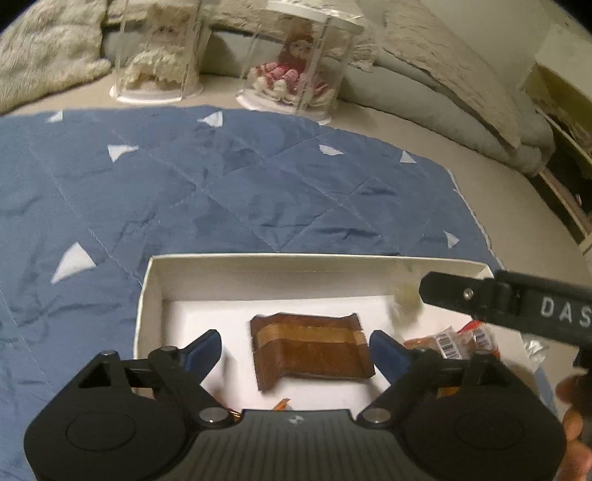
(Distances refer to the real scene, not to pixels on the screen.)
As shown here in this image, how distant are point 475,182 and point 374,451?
76.1 cm

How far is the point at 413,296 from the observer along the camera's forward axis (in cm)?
24.7

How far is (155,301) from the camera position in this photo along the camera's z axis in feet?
0.516

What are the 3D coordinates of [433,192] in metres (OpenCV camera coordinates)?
(0.229, -0.132, 0.412)

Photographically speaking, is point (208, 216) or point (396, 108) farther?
point (396, 108)

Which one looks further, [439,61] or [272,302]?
[439,61]

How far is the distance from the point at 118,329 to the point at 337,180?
11.33 inches

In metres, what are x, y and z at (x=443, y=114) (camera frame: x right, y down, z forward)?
(0.474, -0.506, 0.700)

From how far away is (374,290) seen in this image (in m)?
0.237

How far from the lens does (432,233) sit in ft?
1.123

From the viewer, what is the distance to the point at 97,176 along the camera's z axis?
0.732 ft

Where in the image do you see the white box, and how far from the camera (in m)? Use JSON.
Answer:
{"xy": [148, 296], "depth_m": 0.141}

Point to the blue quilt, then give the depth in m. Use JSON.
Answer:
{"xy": [185, 185], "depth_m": 0.249}

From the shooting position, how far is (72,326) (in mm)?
148

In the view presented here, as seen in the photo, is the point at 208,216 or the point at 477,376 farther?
the point at 208,216

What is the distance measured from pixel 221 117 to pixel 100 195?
0.691 ft

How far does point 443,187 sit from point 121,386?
0.522m

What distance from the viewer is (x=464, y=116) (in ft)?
2.329

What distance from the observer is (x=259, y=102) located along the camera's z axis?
0.441m
